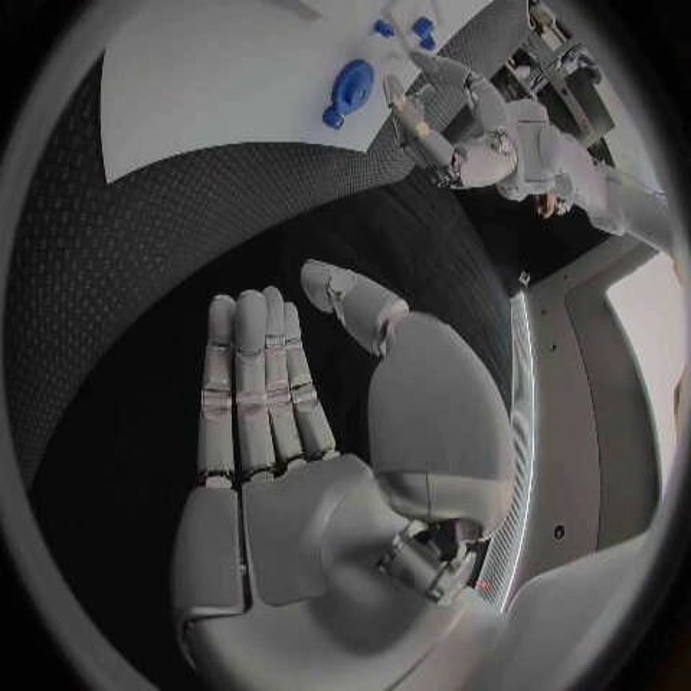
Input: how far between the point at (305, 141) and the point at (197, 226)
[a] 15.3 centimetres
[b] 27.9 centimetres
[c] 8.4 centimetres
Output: [a]
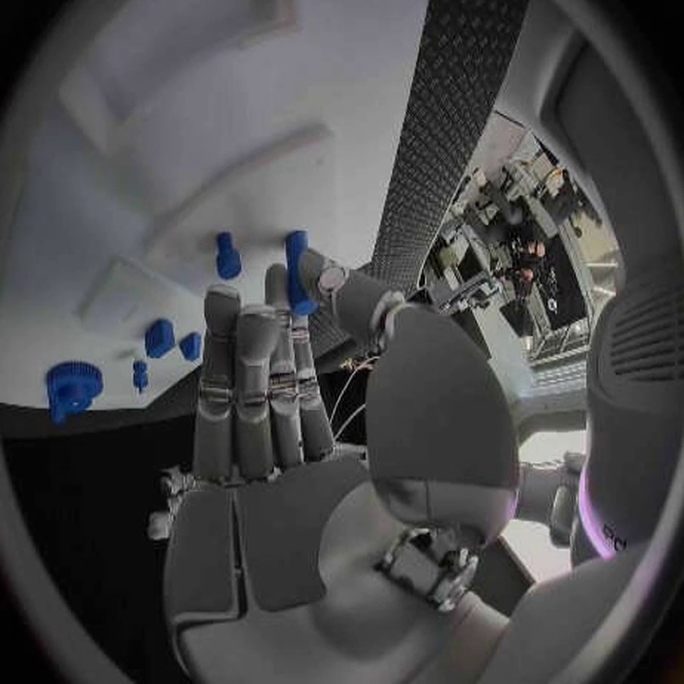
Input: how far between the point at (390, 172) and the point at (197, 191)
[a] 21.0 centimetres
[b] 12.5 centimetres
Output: [b]
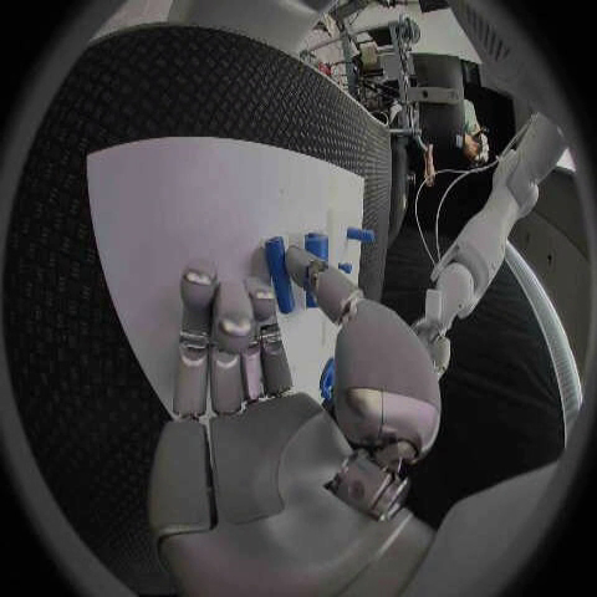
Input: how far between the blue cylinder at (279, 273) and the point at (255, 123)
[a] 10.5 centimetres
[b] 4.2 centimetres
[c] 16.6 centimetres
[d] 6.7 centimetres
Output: [a]
